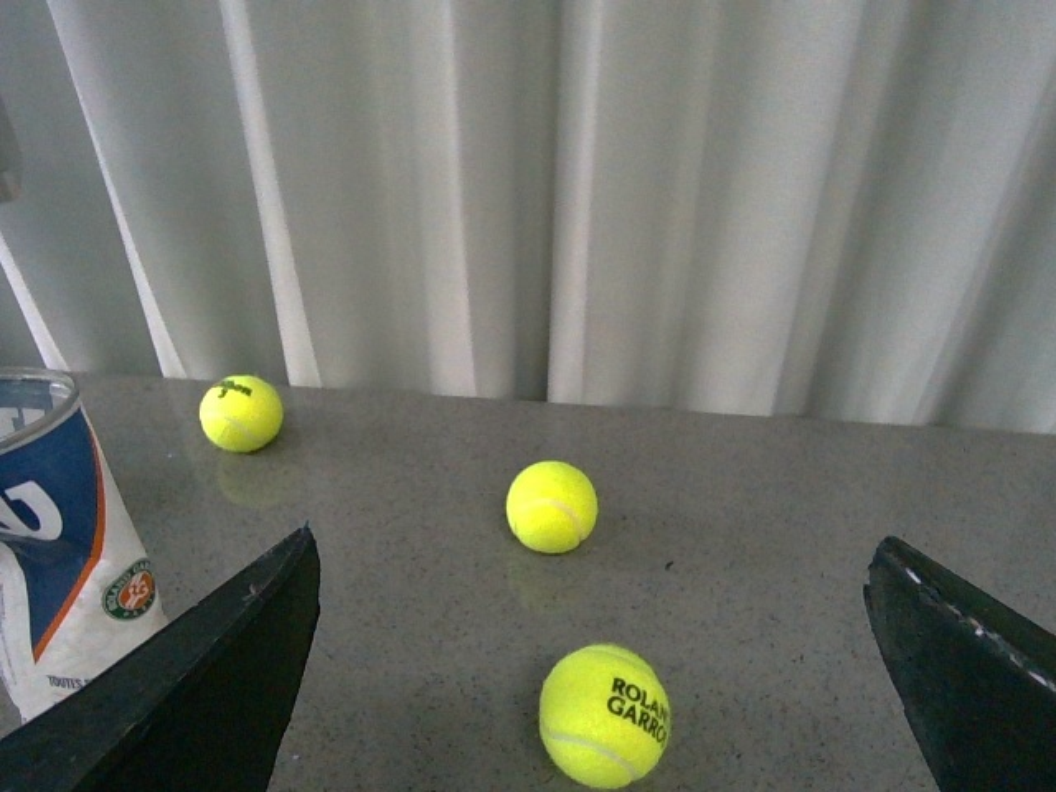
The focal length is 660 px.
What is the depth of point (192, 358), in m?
0.700
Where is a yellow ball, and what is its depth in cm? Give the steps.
Position in the image: (240, 413)
Edges: (241, 375), (241, 451)
Apparent size = 451 − 375 = 76 px
Real size ≈ 6.7 cm
Distance = focal length × real size / apparent size = 660 × 6.7 / 76 = 58.2 cm
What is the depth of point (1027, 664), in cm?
7.1
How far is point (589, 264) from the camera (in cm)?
60.3
